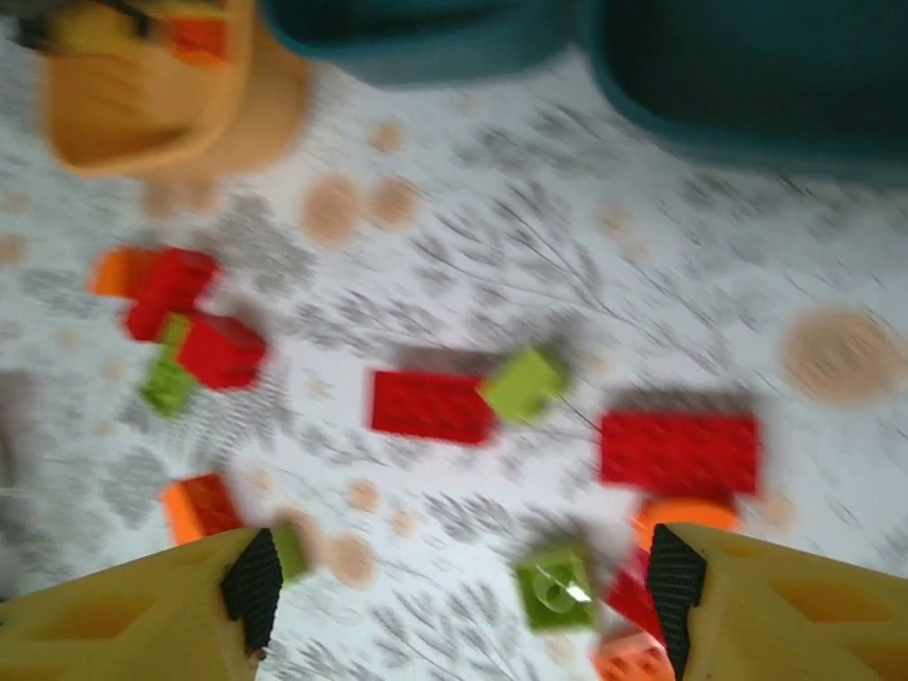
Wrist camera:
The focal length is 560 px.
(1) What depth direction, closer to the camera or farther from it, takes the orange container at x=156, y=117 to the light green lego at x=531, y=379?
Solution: closer
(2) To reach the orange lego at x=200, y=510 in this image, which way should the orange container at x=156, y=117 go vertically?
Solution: down
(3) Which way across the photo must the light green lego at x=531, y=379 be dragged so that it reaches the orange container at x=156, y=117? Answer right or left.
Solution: left
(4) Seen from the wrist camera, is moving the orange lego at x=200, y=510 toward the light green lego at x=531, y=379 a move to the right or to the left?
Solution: right
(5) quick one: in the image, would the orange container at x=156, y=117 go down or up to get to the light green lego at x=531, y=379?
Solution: down
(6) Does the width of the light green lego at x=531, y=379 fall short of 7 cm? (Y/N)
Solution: Y.
